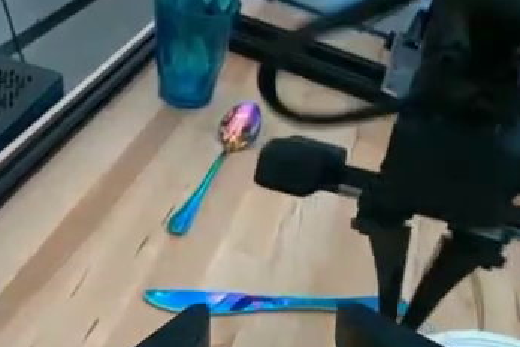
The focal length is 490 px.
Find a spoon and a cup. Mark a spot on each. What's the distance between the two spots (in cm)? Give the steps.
Spoon: at (238, 132), depth ≈ 51.2 cm
Cup: at (195, 5), depth ≈ 51.2 cm
Gap in the image plane ≈ 14.3 cm
Depth gap = 51.2 - 51.2 = 0.0 cm
Total distance = √(gap in the image plane² + depth gap²) = √(14.3² + 0.0²) = 14.3 cm
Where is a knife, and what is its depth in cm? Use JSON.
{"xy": [227, 302], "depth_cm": 39.5}
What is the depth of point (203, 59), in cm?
51.3
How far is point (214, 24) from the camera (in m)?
0.49
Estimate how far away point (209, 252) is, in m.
0.43
